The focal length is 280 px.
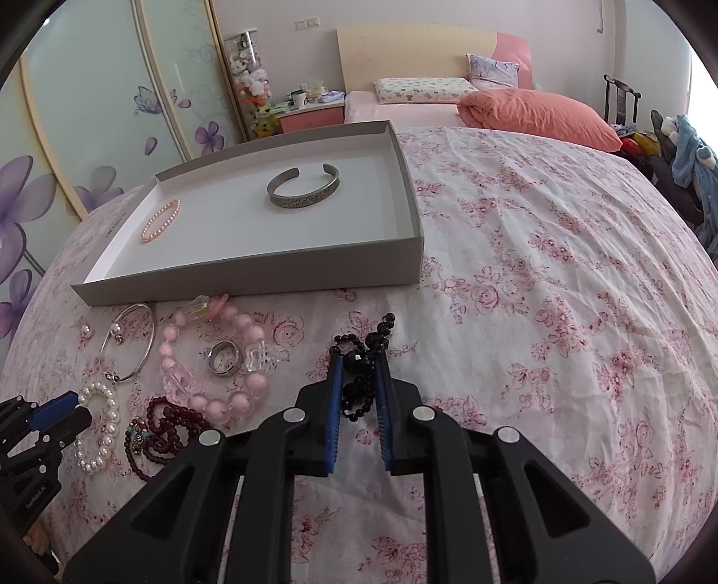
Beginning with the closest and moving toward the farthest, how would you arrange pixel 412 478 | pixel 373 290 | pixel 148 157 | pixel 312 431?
pixel 312 431 → pixel 412 478 → pixel 373 290 → pixel 148 157

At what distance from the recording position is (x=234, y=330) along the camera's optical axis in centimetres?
15.1

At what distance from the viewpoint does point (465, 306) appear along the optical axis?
14.3cm

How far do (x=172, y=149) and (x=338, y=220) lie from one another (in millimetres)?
1535

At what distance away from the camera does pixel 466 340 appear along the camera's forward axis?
0.130 meters

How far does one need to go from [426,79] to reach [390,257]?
6.418 feet

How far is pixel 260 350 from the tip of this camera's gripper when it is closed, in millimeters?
52

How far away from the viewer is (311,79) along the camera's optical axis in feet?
5.234

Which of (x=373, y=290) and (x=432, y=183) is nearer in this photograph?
(x=373, y=290)

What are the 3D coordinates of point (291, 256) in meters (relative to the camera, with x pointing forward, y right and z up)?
(0.136, -0.034, 0.018)

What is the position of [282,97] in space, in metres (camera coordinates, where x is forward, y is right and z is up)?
(1.692, -0.580, 1.489)

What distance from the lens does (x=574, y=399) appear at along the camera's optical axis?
0.322 ft

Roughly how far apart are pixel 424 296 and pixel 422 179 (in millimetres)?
133

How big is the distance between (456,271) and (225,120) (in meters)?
2.153

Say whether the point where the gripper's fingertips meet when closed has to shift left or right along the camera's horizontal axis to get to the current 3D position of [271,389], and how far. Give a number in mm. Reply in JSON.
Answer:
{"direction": "left", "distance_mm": 44}

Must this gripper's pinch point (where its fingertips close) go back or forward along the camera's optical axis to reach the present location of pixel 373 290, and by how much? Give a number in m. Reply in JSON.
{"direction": "forward", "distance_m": 0.028}

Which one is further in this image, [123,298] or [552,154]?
[552,154]

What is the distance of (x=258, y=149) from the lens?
0.919 feet

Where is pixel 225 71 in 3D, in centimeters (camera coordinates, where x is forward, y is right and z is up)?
(140.7, -100.7, 165.9)

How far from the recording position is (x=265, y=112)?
5.318ft

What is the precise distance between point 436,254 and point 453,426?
12.2cm

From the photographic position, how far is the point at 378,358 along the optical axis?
0.109 m

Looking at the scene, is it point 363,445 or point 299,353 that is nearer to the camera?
point 363,445

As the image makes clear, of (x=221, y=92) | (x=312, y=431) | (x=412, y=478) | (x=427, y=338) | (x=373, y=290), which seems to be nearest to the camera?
(x=312, y=431)

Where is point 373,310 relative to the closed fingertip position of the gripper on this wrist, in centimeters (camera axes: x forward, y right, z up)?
(2.0, 0.7, 2.6)

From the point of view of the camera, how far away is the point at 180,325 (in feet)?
0.501

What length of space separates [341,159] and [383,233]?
132mm
